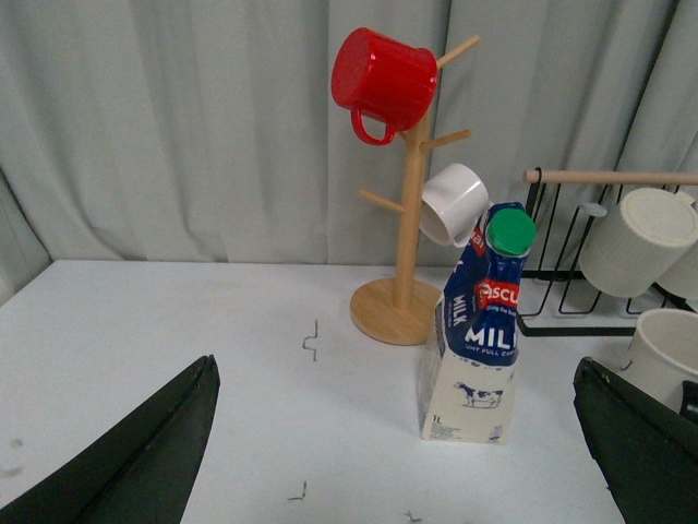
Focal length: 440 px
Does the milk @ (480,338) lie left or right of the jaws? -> Right
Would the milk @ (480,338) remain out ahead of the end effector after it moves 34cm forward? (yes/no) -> No
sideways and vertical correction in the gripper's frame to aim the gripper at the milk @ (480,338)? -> 8.3cm to the right, 12.4cm down
